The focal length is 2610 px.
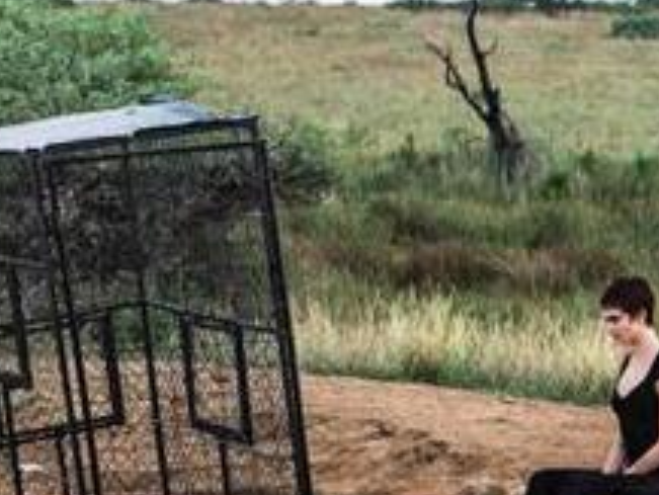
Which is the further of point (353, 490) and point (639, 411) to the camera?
point (353, 490)

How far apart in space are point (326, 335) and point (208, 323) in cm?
774

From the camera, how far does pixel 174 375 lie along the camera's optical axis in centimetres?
1681

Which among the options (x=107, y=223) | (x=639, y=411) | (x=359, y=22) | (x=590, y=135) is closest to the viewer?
(x=639, y=411)

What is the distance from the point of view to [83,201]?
14.4m

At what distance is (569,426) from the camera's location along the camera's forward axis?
1413 cm

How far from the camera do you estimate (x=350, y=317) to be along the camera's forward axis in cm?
2227

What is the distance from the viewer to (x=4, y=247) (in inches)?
571

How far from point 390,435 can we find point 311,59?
54.4 metres

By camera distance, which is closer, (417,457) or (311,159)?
(417,457)

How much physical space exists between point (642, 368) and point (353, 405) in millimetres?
5170

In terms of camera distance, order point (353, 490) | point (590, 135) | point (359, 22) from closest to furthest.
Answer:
point (353, 490) < point (590, 135) < point (359, 22)

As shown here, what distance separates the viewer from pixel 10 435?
39.7ft

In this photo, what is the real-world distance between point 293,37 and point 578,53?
26.9ft

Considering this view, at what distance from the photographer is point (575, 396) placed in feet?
54.9

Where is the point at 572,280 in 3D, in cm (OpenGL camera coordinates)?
(256, -35, -2743)

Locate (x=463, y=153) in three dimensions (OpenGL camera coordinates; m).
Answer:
(1.84, 1.30, -36.06)

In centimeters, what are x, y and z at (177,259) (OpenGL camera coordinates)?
(-83, -7, -1446)

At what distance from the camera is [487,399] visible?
15.6 metres

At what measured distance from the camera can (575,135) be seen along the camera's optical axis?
5026cm

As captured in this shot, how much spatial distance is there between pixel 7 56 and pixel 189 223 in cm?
1232

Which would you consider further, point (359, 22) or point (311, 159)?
point (359, 22)

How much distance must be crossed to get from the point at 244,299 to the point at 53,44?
10.6 metres
